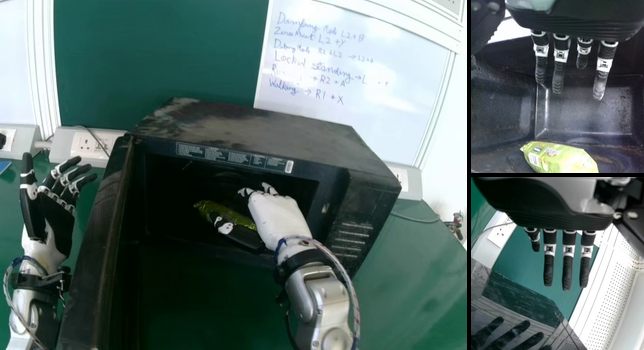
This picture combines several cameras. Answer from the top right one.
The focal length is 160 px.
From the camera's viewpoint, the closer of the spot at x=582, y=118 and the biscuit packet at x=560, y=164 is the biscuit packet at x=560, y=164.
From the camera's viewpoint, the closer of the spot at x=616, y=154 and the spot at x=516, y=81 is the spot at x=616, y=154.
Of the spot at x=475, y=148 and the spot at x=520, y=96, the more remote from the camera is the spot at x=520, y=96.
